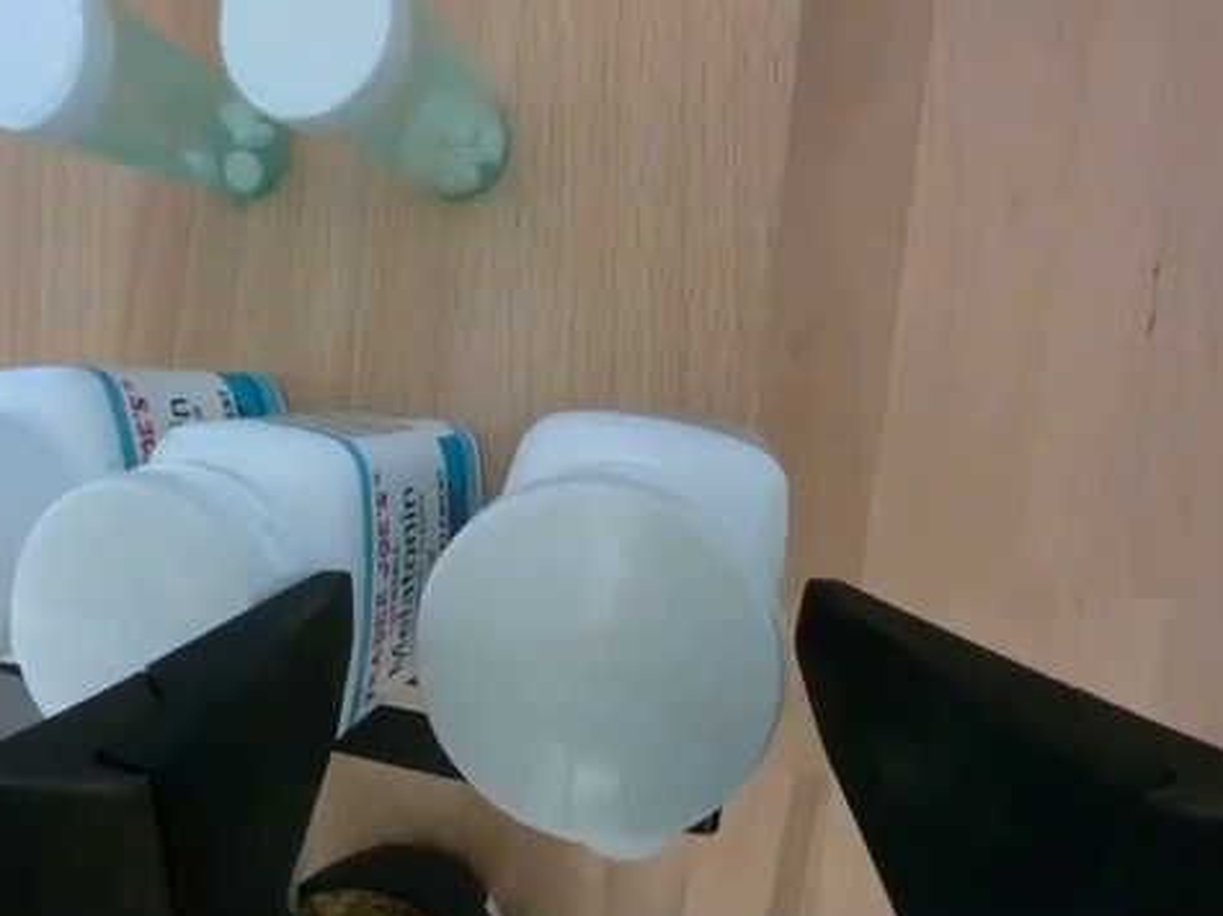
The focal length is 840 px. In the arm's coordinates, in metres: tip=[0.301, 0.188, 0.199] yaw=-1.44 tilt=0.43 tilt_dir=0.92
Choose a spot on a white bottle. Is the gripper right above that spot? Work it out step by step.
White bottle: at (612, 656)
Where the gripper would land: (580, 617)
Offset right in the image ≈ 0.008 m
Offset up in the image ≈ 0.001 m
Image right, in the arm's axes = (cos(yaw), sin(yaw)) = (cos(-1.44), sin(-1.44)) = (0.130, -0.991)
Image up, in the arm's axes = (-sin(yaw), cos(yaw)) = (0.991, 0.130)
Move = offset right × image right + offset up × image up = 0.008 × (0.130, -0.991) + 0.001 × (0.991, 0.130) = (0.002, -0.008) m
New position = tip + move = (0.301, 0.188) + (0.002, -0.008) = (0.303, 0.180) m
Length of the move = √(0.002² + (-0.008)²) = 0.008 m
Lined up (within 0.02 m)? 0.008 < 0.02, so yes
